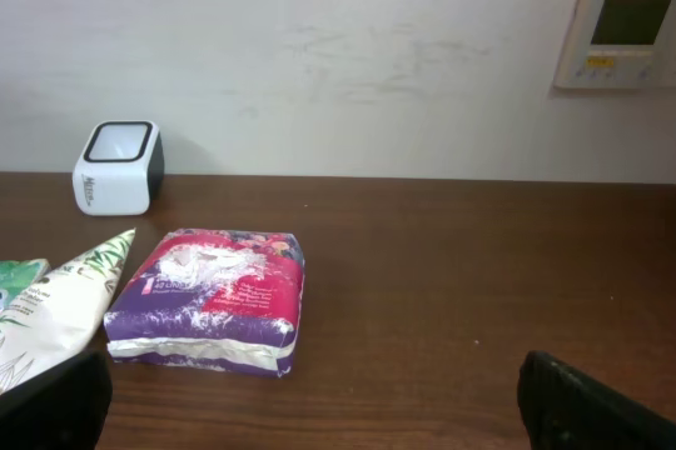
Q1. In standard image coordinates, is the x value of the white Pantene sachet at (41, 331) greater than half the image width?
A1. no

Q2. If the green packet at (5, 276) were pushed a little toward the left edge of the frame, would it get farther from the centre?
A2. yes

